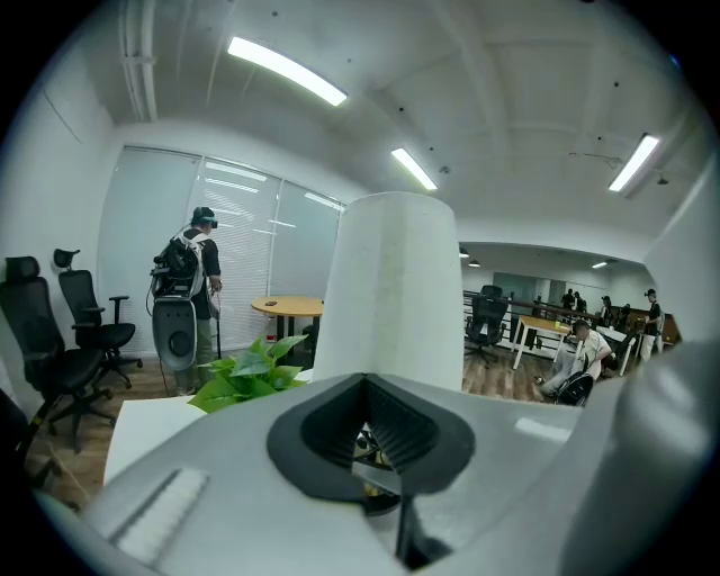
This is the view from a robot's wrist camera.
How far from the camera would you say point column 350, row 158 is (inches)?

102.3 inches

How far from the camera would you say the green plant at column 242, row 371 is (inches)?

9.0 inches

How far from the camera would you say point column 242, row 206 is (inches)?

65.3 inches

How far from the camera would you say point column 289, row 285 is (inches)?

88.3 inches

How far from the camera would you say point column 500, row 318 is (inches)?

74.2 inches

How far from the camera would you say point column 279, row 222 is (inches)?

79.3 inches

